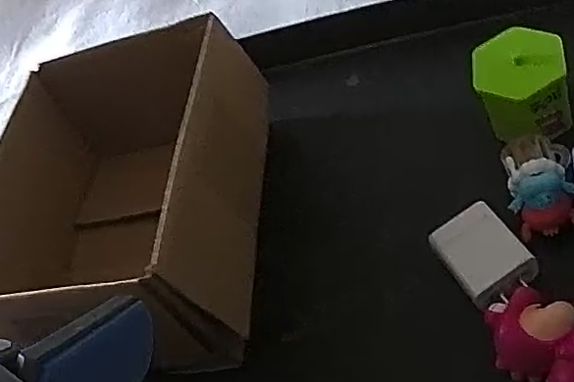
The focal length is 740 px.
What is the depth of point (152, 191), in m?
0.451
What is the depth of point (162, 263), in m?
0.296
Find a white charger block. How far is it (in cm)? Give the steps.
Pixel: (479, 249)
Opposite edges: (454, 278), (512, 233)
Size in pixels = sqrt((512 - 454)^2 + (278 - 233)^2) = 73 px
Actual size: about 3.4 cm
Depth = focal length * actual size / size in pixels = 740 * 3.4 / 73 = 34.5 cm
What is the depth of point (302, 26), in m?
0.489
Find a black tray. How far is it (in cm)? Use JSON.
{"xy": [443, 8], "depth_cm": 46.8}
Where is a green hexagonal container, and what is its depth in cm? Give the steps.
Pixel: (520, 81)
Opposite edges: (512, 25), (529, 137)
Size in pixels = sqrt((529 - 512)^2 + (137 - 25)^2) = 113 px
Actual size: about 6.1 cm
Depth = focal length * actual size / size in pixels = 740 * 6.1 / 113 = 39.9 cm
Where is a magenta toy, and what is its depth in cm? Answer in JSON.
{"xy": [547, 346], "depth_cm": 28.4}
